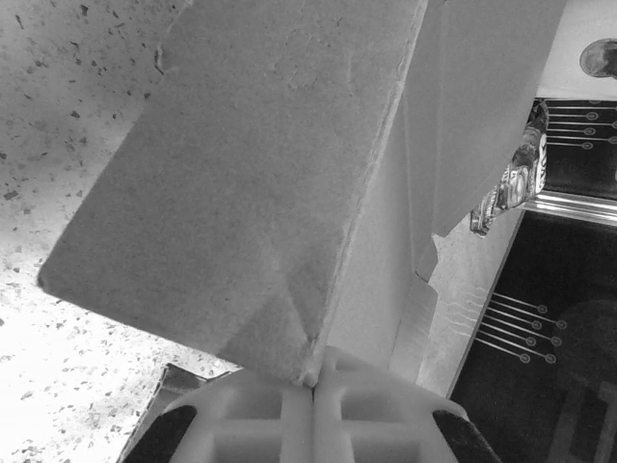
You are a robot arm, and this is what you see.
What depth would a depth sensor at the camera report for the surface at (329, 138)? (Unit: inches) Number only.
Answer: 3.3
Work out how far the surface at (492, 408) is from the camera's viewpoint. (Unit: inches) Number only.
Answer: 27.7
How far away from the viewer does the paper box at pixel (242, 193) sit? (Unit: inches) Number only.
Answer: 3.1
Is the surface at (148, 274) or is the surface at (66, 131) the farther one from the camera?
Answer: surface at (66, 131)
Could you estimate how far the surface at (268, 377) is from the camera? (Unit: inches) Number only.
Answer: 2.9
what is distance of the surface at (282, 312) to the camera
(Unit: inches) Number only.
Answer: 2.9
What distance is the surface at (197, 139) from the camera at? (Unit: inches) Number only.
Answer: 3.2
